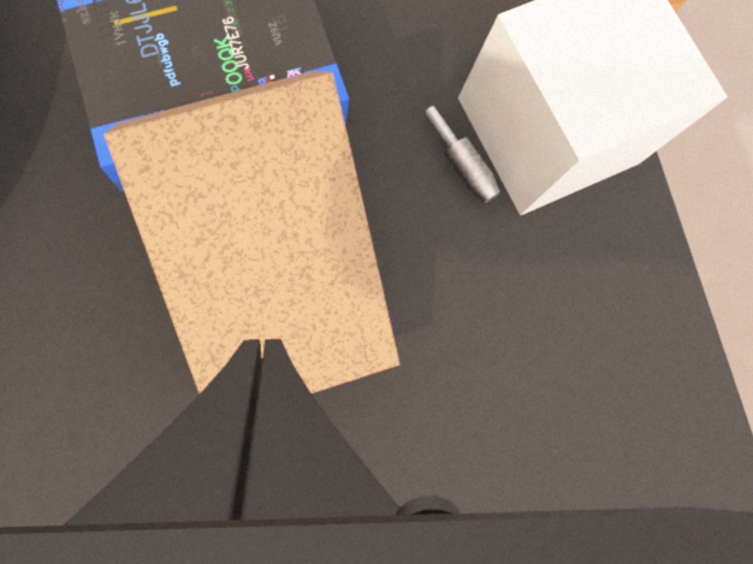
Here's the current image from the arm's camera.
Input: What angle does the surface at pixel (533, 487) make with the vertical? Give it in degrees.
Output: 90
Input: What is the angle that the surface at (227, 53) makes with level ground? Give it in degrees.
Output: 0
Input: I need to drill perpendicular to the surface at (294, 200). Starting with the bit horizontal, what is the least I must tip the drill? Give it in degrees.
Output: 58
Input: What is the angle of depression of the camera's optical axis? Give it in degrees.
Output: 76
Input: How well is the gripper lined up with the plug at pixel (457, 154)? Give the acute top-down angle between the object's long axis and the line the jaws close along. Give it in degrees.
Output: 59
